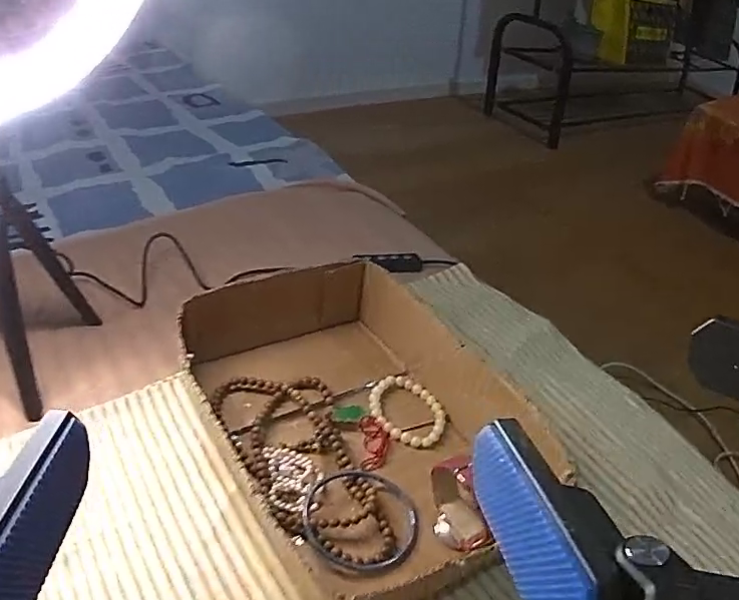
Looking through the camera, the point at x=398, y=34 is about 199.4 cm away.
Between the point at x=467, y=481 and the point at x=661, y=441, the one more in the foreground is the point at x=467, y=481.
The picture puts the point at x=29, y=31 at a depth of 30.4 cm.
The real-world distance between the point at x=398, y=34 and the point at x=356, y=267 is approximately 173.8 cm.
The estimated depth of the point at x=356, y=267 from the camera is 50.1 cm.
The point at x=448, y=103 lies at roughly 215.5 cm from the camera.
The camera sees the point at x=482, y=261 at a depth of 131.1 cm.
